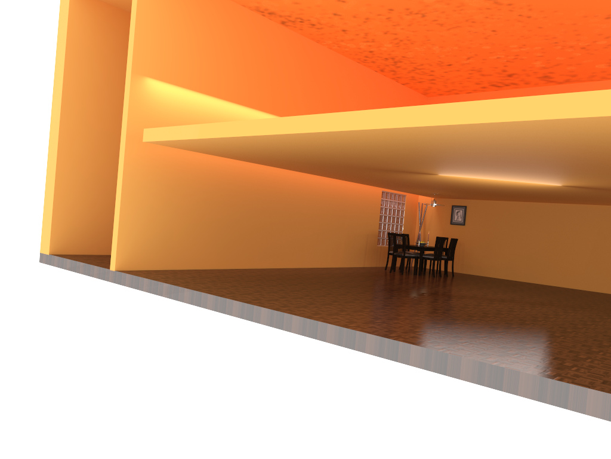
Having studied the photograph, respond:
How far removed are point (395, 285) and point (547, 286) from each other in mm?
4260

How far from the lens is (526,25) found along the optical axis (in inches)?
323

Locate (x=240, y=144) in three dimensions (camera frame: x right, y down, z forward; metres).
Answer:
(-0.76, -0.99, 6.19)

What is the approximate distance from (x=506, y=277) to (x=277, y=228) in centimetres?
549

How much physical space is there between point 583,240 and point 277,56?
23.1 feet

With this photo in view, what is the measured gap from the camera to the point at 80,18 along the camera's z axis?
849cm

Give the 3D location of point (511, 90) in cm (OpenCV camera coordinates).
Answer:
(457, -308, 1173)

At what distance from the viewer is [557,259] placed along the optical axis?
10957 mm

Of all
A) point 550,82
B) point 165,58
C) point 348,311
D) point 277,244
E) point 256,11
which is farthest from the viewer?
point 550,82

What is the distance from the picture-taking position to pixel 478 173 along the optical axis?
6.93 meters

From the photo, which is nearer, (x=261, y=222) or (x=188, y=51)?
(x=188, y=51)

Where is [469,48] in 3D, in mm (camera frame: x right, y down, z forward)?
(2905, -3212, 9385)

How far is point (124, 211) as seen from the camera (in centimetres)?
713

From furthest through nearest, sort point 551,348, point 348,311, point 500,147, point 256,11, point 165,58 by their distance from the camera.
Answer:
1. point 256,11
2. point 165,58
3. point 348,311
4. point 500,147
5. point 551,348

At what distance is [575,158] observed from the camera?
5.05 metres

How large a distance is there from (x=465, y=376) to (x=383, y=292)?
3472 mm

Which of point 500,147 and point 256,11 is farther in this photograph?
point 256,11

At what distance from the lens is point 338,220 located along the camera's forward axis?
10.7 metres

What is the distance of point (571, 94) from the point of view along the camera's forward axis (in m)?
3.47

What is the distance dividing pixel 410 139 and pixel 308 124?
3.11 feet

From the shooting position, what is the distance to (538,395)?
3.52 metres

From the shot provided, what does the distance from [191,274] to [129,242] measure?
36.8 inches

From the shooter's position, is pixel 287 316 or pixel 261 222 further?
pixel 261 222
